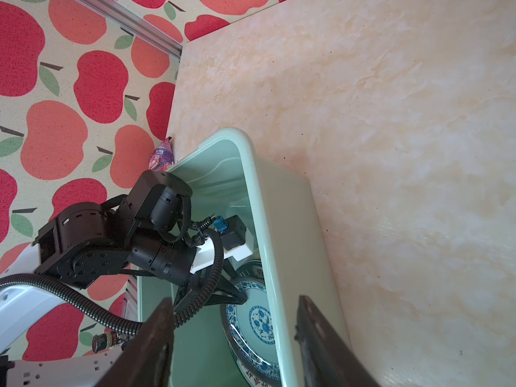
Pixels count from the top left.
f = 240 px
Q1. gripper has to go left to reach the mint-green plastic bin seen at (201,361)?
Options: Yes | No
A1. Yes

Q2. For the mint-green plastic bin seen at (201,361), give the up-or-down offset from the gripper's boresight in the wrist image.
Options: 341 millimetres down | 341 millimetres up
A2. 341 millimetres down

Q3. How far ahead of the fingertips is the mint-green plastic bin seen at (201,361), measured along the gripper's pointing direction?
Options: 340 millimetres | 160 millimetres | 233 millimetres | 110 millimetres
A3. 160 millimetres

